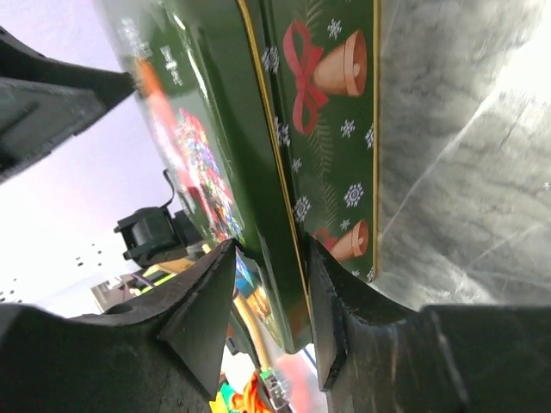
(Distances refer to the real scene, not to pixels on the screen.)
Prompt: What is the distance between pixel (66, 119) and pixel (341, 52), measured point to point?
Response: Measured point to point, pixel (66, 119) and pixel (341, 52) are 7.3 inches apart.

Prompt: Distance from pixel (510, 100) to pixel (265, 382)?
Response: From pixel (265, 382) to pixel (510, 100) it is 35.1 inches.

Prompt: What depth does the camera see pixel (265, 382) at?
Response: From where the picture was taken, pixel (265, 382) is about 33.0 inches away.

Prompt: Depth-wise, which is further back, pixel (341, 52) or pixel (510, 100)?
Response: Of the pair pixel (341, 52) and pixel (510, 100), the one farther out is pixel (341, 52).

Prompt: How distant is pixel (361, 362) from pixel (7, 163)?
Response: The distance separating pixel (7, 163) and pixel (361, 362) is roughly 10.0 inches.

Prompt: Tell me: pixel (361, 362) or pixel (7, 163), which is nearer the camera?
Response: Of pixel (7, 163) and pixel (361, 362), the one nearer the lens is pixel (361, 362).

